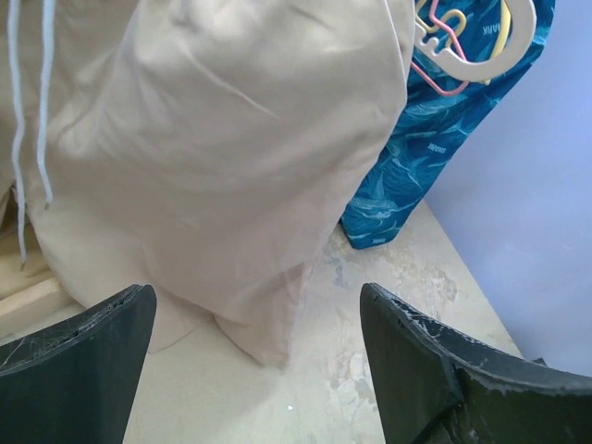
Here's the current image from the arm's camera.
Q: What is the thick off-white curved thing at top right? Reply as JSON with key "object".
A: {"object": "hanger hook"}
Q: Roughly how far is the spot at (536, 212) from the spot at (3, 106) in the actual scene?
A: The estimated distance from the spot at (3, 106) to the spot at (536, 212) is 32.9 in.
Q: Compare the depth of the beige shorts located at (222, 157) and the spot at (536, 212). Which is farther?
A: Of the beige shorts located at (222, 157) and the spot at (536, 212), the one sitting further away is the spot at (536, 212).
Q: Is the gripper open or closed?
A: Open
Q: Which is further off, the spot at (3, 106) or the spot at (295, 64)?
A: For the spot at (3, 106) versus the spot at (295, 64), the deeper object is the spot at (3, 106).
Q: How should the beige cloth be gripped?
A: Pinch a fold gently, avoid snagging
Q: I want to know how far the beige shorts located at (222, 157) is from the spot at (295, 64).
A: From the beige shorts located at (222, 157) to the spot at (295, 64) it is 2.9 in.
